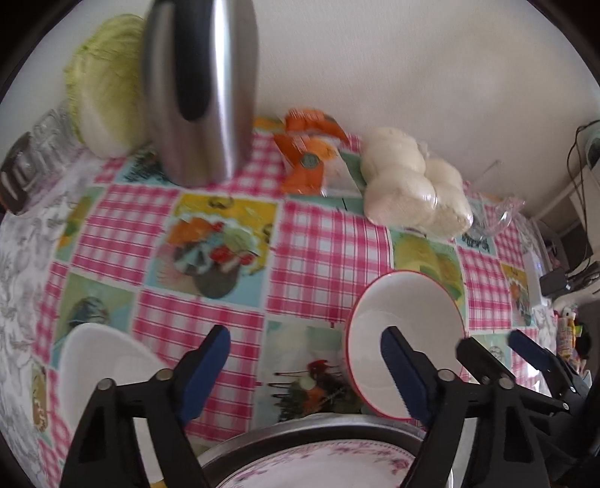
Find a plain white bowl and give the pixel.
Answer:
(98, 371)

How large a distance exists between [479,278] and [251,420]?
0.331 metres

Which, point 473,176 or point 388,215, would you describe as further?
point 473,176

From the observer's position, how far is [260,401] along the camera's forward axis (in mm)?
164

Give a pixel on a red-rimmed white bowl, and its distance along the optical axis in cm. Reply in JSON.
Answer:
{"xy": [408, 307], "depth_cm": 18.9}

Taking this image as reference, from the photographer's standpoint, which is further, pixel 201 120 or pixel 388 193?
pixel 388 193

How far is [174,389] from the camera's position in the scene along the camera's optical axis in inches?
2.53

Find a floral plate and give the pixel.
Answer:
(319, 467)

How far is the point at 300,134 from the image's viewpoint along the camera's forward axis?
24.9 centimetres

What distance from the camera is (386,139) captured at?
0.232 meters

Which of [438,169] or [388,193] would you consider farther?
[438,169]

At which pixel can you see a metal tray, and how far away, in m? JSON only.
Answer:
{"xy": [319, 426], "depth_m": 0.118}

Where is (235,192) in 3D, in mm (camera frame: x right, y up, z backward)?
(-77, 82, -243)

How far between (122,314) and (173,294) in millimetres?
61

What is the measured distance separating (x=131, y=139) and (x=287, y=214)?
0.242 metres

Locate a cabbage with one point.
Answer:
[101, 98]

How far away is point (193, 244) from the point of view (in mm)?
206

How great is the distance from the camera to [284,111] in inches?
13.02

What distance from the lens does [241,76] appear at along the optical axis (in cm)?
15.1

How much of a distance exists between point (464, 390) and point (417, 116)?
1.382ft

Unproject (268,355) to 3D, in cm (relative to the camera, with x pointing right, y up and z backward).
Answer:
(-3.0, -7.6, -18.1)

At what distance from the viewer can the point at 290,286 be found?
0.209m
